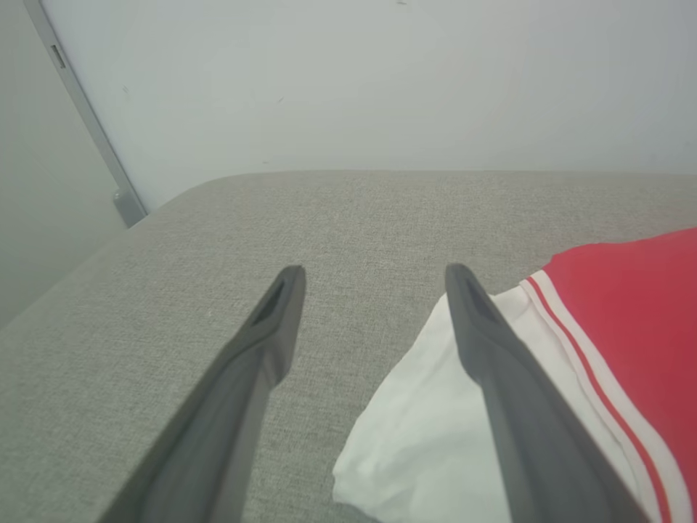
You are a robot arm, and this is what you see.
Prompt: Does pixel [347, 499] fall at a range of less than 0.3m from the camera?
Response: yes

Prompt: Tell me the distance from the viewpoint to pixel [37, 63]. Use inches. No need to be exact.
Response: Maybe 24in.

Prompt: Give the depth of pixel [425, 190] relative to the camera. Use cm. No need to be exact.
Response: Estimated at 36cm.

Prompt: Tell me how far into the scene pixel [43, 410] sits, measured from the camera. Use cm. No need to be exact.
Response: Roughly 22cm from the viewpoint.

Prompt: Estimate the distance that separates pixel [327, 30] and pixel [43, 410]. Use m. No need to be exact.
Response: ~0.54m

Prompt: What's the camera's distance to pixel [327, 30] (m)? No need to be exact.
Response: Estimated at 0.52m.

